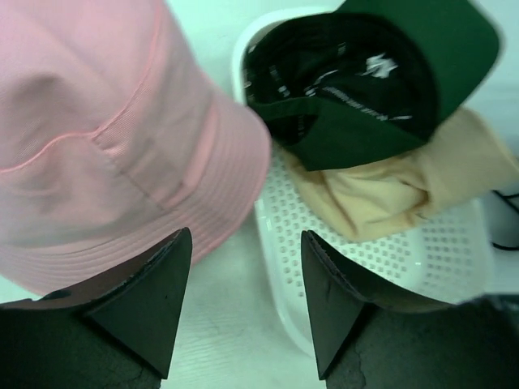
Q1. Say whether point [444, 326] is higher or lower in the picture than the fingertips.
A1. lower

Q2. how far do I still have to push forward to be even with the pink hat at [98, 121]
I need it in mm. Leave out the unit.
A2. 26

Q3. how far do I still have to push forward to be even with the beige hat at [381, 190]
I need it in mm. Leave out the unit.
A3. 143

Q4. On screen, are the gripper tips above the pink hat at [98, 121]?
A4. no

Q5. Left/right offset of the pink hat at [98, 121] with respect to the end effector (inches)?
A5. left: 2.4

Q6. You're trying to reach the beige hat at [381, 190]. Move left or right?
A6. right

